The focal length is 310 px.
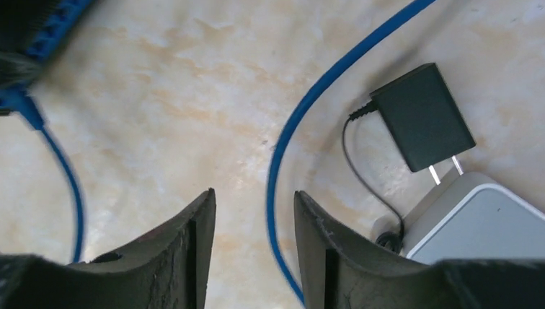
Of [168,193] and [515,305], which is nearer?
[515,305]

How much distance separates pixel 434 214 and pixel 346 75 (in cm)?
9.8

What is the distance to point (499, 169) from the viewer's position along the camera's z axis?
18.5cm

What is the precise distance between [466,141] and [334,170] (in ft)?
0.249

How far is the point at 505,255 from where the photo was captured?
0.175 metres

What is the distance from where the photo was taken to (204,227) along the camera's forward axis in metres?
0.117

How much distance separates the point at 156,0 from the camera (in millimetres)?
206

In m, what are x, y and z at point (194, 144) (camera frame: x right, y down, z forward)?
(-0.057, -0.007, 0.225)

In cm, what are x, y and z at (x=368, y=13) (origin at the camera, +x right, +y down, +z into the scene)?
(5.5, -8.1, 18.0)

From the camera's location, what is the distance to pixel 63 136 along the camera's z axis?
251mm

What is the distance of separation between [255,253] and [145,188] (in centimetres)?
10.0

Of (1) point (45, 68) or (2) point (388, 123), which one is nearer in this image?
(2) point (388, 123)

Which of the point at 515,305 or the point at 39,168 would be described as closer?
the point at 515,305

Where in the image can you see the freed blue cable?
[336, 71]

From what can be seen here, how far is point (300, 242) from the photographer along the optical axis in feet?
0.418

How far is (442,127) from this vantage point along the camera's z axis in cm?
16.3

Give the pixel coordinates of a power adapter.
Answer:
(421, 121)

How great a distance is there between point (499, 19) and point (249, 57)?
13.9 cm

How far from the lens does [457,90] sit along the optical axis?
17.9cm
